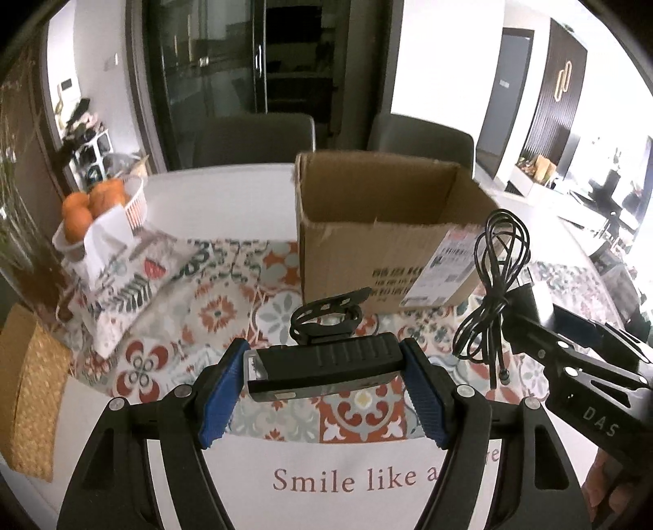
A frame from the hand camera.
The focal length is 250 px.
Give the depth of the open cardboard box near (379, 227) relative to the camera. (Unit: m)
0.200 meters
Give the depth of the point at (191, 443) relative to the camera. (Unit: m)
0.051 meters
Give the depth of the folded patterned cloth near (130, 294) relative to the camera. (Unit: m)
0.270 meters
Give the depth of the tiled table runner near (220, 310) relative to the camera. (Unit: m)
0.317 meters
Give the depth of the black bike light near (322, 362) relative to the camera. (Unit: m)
0.106 meters
